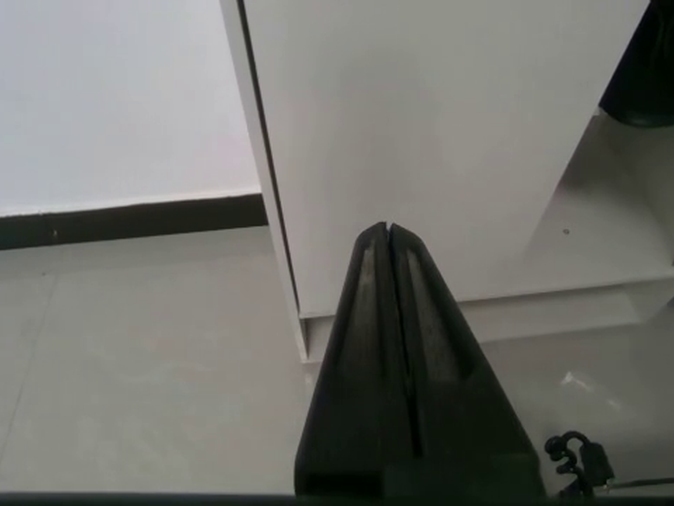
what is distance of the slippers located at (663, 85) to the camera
12.7 in
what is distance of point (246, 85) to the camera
10.0 in
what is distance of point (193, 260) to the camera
23.7 in
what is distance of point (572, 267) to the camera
17.5 in
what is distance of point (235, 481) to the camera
17.8 in
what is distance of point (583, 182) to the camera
19.8 in
